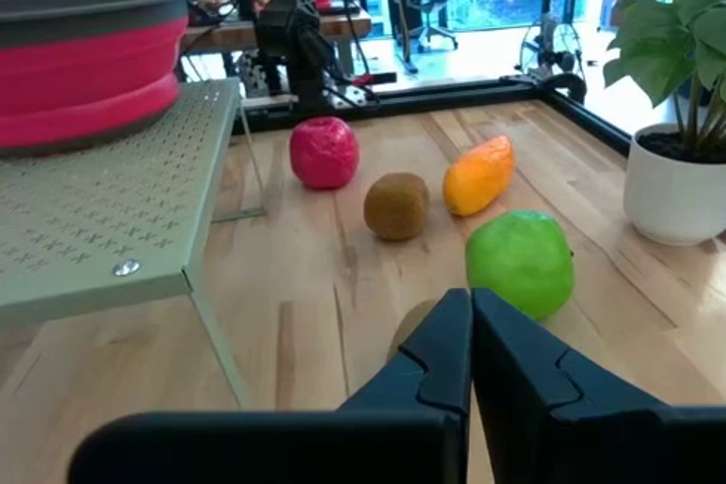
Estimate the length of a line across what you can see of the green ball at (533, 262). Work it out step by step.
Actual size ~ 7.5 cm
Edges: (473, 233), (574, 283)
Apparent size = sqrt((574 - 473)**2 + (283 - 233)**2) = 113 px
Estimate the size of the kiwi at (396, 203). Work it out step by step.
Actual size ~ 6.0 cm
Edges: (396, 172), (396, 239)
Apparent size = 239 - 172 = 67 px
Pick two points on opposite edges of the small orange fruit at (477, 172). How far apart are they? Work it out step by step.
Actual size ~ 5.3 cm
Edges: (466, 153), (493, 198)
Apparent size = sqrt((493 - 466)**2 + (198 - 153)**2) = 52 px
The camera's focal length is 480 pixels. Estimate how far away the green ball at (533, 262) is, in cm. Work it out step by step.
Distance = focal length * actual size / apparent size = 480 * 7.5 / 113 = 31.9 cm
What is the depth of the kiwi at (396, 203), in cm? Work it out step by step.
Distance = focal length * actual size / apparent size = 480 * 6.0 / 67 = 43.0 cm
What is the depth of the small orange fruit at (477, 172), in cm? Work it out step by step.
Distance = focal length * actual size / apparent size = 480 * 5.3 / 52 = 48.9 cm
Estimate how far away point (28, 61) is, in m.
0.248
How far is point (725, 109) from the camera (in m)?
0.365
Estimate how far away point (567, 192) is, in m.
0.512
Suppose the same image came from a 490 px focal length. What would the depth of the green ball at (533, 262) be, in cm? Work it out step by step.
Distance = focal length * actual size / apparent size = 490 * 7.5 / 113 = 32.5 cm
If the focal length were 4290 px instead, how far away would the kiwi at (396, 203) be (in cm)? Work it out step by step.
Distance = focal length * actual size / apparent size = 4290 * 6.0 / 67 = 384.2 cm
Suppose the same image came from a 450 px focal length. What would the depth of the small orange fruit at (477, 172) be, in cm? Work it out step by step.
Distance = focal length * actual size / apparent size = 450 * 5.3 / 52 = 45.9 cm
